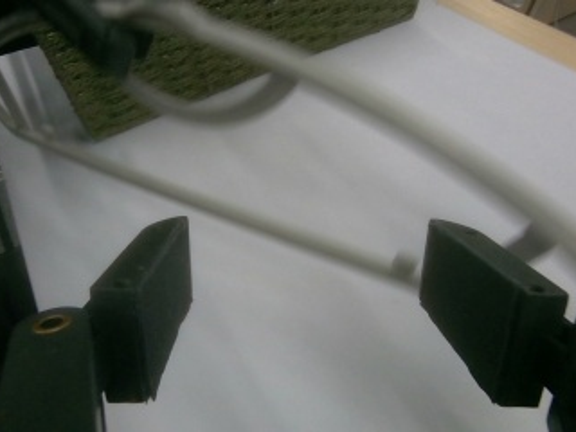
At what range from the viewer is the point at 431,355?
22.7cm

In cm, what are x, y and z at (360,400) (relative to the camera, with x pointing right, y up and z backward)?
(3.9, -10.0, -21.4)

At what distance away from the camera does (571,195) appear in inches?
11.59

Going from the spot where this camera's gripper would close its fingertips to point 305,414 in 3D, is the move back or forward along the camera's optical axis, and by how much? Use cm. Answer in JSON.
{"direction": "forward", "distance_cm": 9.7}

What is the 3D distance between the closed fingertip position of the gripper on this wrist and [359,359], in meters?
0.142

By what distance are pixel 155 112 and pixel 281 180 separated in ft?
0.451

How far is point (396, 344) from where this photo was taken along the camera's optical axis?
23.1cm

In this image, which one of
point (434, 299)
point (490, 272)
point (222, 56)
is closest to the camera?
point (490, 272)

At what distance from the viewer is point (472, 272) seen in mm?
84

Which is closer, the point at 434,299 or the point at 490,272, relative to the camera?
the point at 490,272

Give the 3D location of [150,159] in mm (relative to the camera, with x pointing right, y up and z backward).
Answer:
(-116, 48, -324)

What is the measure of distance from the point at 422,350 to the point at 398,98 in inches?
9.13

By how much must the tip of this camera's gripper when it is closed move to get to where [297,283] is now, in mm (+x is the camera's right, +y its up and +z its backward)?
(2, -37, -143)

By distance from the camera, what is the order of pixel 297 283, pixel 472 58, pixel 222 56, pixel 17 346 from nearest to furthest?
1. pixel 17 346
2. pixel 297 283
3. pixel 222 56
4. pixel 472 58

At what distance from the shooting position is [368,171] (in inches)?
12.26

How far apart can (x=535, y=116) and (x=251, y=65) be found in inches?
10.17

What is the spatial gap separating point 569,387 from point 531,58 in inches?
16.88

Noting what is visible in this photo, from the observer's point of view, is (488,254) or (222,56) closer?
(488,254)

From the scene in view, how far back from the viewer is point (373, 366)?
0.224 metres

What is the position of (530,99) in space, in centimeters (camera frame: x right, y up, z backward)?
(21.8, 10.5, -36.1)

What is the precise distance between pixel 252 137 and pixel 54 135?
0.181 m

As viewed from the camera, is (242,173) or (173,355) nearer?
(173,355)

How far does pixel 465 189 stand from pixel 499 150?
0.186 ft

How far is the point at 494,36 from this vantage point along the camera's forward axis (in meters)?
0.426

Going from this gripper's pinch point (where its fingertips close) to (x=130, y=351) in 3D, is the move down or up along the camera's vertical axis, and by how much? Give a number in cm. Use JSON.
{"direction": "down", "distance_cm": 1.8}

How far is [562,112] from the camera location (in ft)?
1.144

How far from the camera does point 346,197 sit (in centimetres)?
29.7
